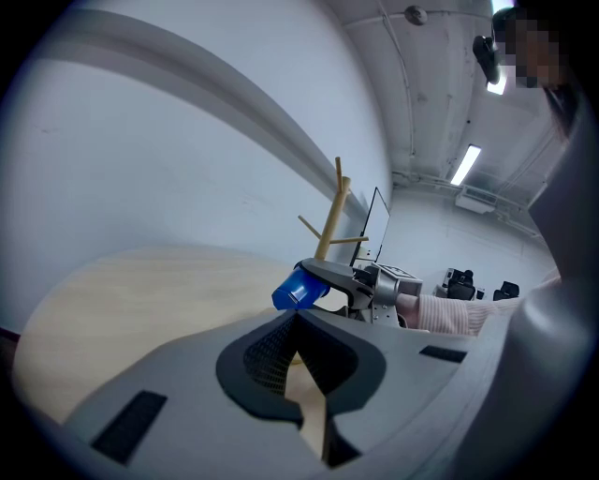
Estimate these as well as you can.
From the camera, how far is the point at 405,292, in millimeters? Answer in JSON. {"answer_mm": 163}
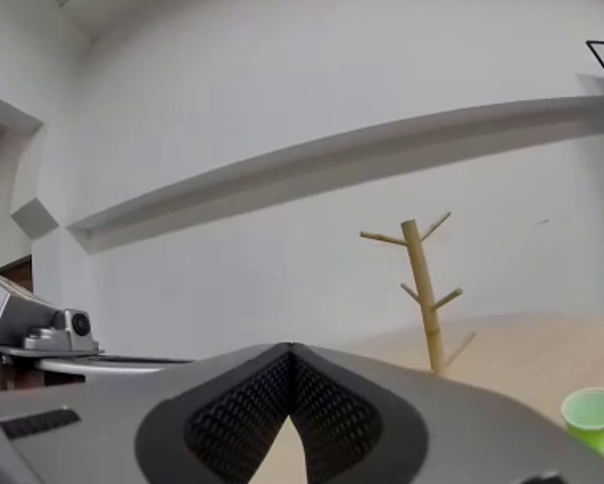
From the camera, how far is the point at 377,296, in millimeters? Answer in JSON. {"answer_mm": 883}
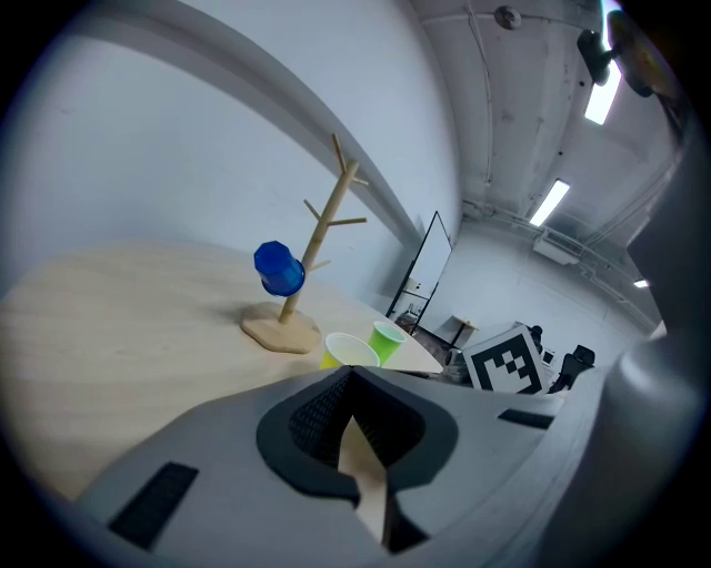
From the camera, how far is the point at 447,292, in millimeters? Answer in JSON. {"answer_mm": 3514}
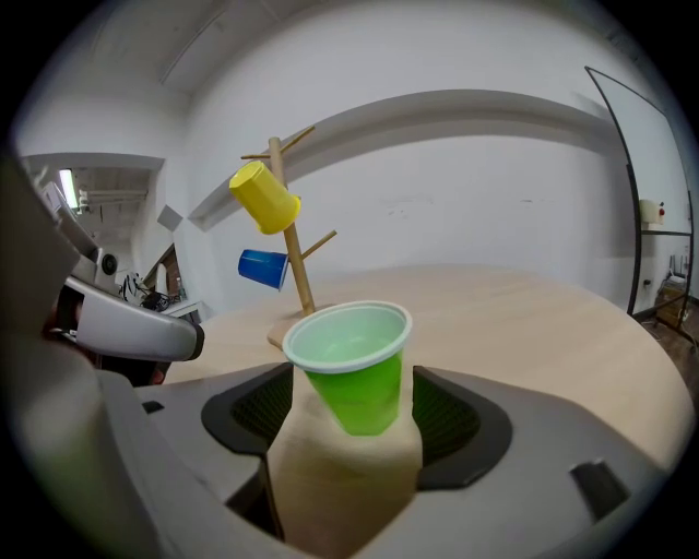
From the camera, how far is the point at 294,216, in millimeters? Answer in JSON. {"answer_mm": 206}
